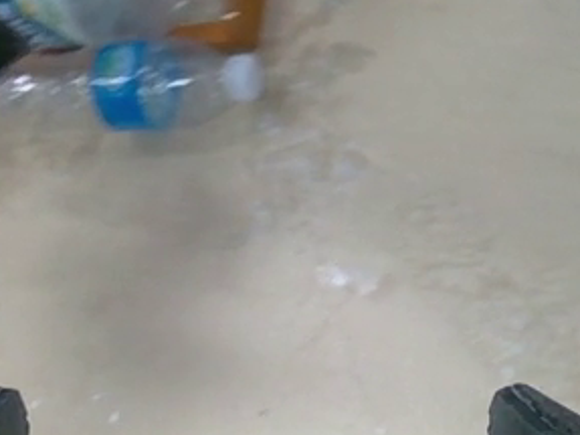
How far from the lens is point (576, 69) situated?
0.567 m

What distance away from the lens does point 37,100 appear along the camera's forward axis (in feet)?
2.246

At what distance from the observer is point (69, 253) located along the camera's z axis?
667 mm

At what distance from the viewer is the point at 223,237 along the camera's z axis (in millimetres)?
619

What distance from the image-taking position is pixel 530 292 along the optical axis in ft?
1.714

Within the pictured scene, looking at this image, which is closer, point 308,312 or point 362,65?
point 308,312

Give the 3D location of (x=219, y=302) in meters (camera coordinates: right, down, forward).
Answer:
(-0.049, 0.059, 0.601)

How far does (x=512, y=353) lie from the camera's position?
0.513 meters

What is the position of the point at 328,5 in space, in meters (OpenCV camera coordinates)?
(0.028, -0.154, 0.662)

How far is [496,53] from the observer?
0.594 m

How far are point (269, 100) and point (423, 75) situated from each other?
0.373ft

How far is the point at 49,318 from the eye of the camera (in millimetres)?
652

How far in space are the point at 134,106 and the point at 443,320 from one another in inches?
10.60

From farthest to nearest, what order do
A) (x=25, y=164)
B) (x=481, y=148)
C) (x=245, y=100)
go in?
1. (x=25, y=164)
2. (x=245, y=100)
3. (x=481, y=148)

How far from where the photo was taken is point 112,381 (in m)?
0.610

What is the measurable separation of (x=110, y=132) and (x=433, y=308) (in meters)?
0.305

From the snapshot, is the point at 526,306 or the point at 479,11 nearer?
the point at 526,306

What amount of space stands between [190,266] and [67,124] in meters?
0.184

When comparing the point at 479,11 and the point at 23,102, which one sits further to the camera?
the point at 23,102

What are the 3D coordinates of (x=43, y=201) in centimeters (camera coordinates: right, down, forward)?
(-19.7, -1.2, 69.8)

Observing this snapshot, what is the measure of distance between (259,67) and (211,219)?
113 millimetres

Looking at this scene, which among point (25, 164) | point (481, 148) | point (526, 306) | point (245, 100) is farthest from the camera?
point (25, 164)

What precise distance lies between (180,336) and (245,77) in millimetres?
185
